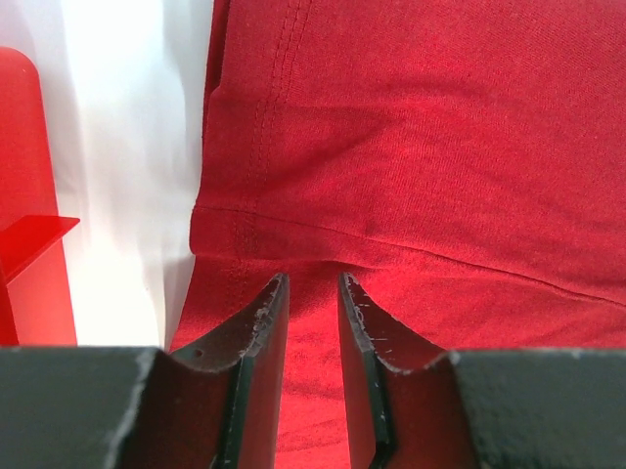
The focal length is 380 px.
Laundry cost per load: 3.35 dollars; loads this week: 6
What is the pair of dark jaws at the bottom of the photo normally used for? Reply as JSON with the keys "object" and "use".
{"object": "gripper", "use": "grasping and holding things"}
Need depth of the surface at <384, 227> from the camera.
approximately 17 cm
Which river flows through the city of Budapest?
The Danube
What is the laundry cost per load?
3.35 dollars
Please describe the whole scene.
A gripper's two dark jaws point up from the bottom of the view, over red fabric with stitched seams that fills most of the picture. A white surface shows on the left, with a shiny red object at the left edge.
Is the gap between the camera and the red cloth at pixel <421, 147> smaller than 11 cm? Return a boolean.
false
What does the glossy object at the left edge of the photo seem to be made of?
It seems to be made of smooth, shiny plastic.
